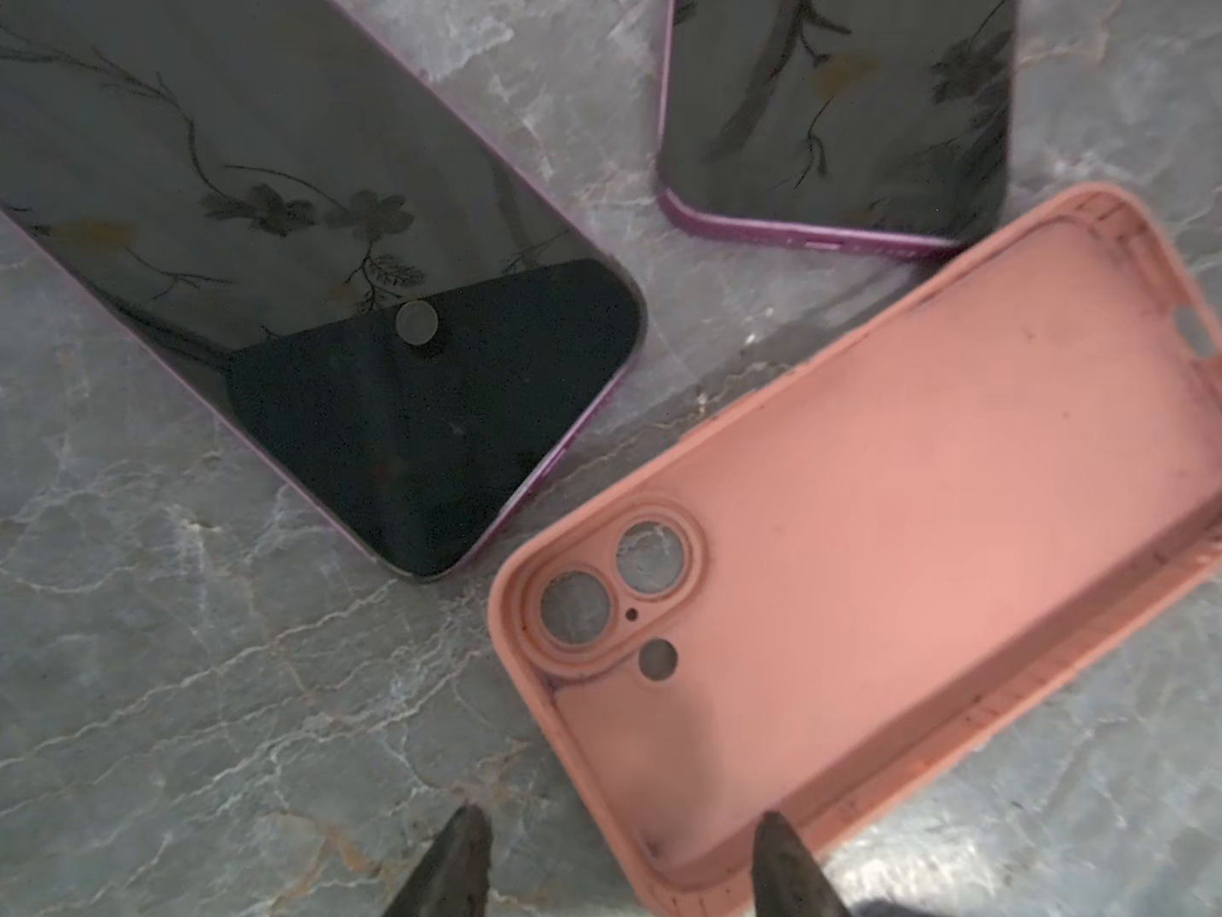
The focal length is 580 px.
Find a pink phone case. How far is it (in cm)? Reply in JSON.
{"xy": [948, 509], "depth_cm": 11.8}
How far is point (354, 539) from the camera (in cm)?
10.7
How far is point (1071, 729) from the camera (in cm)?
11.7
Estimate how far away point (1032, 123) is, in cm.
12.4
